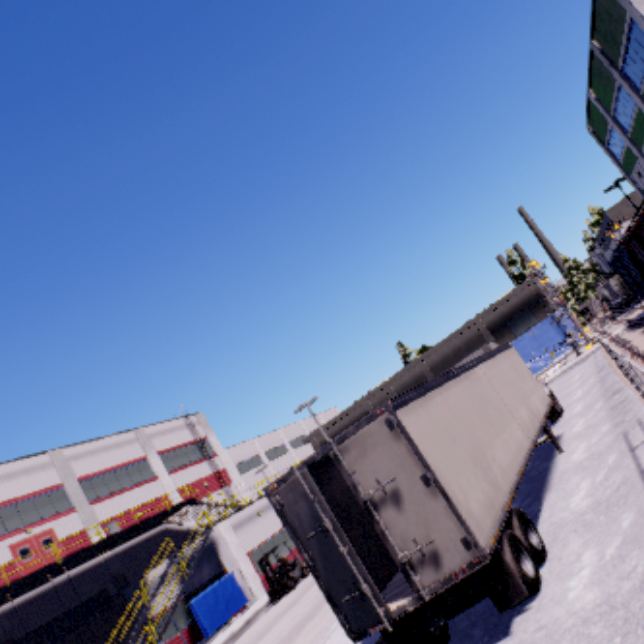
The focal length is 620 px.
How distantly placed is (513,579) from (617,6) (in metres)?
26.4

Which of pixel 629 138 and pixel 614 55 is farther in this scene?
pixel 629 138

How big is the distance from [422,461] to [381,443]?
0.72m

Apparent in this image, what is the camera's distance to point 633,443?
44.9 ft

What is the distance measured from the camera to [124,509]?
4667 centimetres

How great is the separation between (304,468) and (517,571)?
12.9 feet

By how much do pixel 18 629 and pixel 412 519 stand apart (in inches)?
1330

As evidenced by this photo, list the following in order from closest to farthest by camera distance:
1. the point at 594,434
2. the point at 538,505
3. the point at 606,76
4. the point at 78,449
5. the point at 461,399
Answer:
the point at 461,399 → the point at 538,505 → the point at 594,434 → the point at 606,76 → the point at 78,449

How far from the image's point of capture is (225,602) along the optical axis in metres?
36.4

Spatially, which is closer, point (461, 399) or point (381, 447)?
point (381, 447)

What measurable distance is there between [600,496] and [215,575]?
3160cm

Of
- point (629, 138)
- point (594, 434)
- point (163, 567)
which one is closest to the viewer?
point (594, 434)

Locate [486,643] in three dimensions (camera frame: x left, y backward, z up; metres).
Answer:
(-2.71, -10.08, -5.09)

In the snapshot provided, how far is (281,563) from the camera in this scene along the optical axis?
111 ft

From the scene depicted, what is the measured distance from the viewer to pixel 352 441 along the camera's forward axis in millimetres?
10385

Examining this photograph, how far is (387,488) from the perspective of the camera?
400 inches

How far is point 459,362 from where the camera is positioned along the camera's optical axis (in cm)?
7712

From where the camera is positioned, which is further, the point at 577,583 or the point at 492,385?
the point at 492,385

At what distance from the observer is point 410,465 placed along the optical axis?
9949 mm

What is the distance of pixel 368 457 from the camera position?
33.7 ft

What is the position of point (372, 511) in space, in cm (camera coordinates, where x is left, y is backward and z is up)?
(-90, -1020, -298)

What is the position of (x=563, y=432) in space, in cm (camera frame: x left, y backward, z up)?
(-960, -2350, -429)

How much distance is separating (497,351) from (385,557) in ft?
32.1
